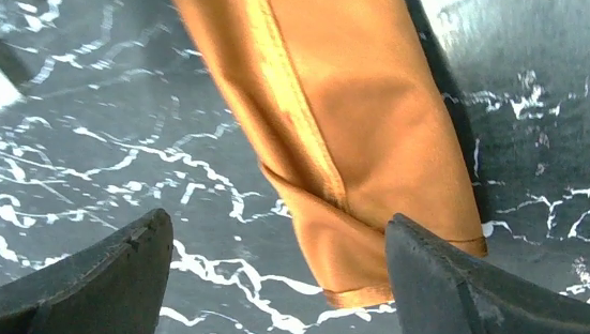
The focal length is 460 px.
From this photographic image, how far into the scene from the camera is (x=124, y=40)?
0.271 metres

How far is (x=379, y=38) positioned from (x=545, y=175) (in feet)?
0.282

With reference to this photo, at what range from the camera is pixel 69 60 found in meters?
0.298

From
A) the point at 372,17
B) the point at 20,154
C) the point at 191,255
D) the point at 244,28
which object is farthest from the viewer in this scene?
the point at 20,154

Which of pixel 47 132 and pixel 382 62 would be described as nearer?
pixel 382 62

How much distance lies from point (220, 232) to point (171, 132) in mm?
66

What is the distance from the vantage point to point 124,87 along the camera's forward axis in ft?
0.923

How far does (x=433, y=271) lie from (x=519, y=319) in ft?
0.120

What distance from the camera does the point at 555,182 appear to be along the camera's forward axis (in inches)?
7.30

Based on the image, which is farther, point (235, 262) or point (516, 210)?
point (235, 262)

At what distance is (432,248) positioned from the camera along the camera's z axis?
10.8 centimetres

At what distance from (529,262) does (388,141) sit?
3.11 inches

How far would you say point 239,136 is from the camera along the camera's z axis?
251 mm

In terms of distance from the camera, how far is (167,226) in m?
0.145

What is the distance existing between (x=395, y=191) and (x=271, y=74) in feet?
0.248

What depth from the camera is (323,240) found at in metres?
0.214

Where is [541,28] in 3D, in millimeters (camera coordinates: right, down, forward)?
(92, -52, 173)

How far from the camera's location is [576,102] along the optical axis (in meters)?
0.175

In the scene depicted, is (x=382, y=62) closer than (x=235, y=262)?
Yes

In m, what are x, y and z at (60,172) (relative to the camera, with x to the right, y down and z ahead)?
(-0.173, 0.004, 0.335)

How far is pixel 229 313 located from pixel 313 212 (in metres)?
0.117

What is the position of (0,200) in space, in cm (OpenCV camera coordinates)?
(-25.1, 2.9, 38.5)

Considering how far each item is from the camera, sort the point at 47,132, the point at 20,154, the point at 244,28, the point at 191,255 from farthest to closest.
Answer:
the point at 20,154 → the point at 47,132 → the point at 191,255 → the point at 244,28
